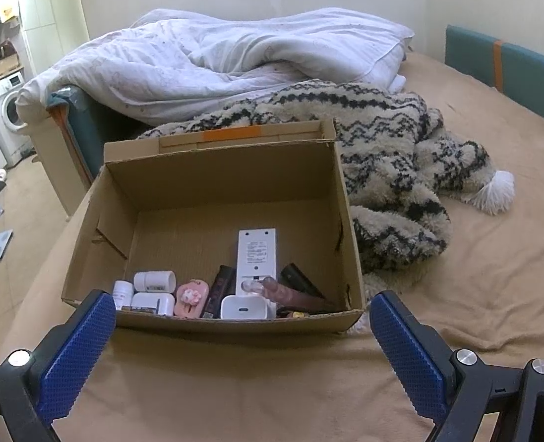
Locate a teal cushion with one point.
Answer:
(515, 75)

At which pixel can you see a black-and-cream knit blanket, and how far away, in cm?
(392, 160), 40.3 cm

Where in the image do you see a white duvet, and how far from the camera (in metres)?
(228, 61), 0.768 metres

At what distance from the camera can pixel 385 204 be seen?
1.193 ft

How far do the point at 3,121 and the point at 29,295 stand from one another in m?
2.657

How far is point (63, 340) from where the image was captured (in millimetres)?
68

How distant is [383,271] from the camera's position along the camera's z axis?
337mm

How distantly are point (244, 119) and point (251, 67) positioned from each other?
312mm

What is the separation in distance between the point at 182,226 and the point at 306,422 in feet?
0.935

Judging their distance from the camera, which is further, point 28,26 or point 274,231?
point 28,26

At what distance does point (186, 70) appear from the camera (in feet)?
2.183

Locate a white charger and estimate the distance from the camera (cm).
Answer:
(243, 307), 26.4 cm

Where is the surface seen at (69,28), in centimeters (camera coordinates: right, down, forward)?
(-238.2, -230.0, 250.1)

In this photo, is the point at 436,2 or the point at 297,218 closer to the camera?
the point at 297,218

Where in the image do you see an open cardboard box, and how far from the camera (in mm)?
(228, 180), 368 mm

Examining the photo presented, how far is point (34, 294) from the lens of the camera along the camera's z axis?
13.90 inches

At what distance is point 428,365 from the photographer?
0.069 meters

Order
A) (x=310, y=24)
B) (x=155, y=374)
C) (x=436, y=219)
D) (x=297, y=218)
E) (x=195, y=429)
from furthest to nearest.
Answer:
(x=310, y=24), (x=297, y=218), (x=436, y=219), (x=155, y=374), (x=195, y=429)

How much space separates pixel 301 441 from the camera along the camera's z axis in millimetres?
213

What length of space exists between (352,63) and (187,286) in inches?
27.31

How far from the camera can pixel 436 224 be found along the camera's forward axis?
0.313m

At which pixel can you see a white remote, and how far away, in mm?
[256, 254], 340 mm

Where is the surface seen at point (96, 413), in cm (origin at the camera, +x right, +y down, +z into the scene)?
(-17.1, 20.0, 22.6)
